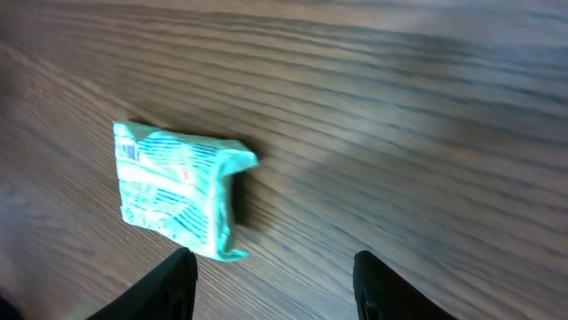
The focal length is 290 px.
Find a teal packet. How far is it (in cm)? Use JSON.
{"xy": [176, 167], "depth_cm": 17.4}
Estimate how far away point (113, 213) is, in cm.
25.5
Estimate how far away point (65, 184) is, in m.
0.281
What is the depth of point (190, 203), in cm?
17.6
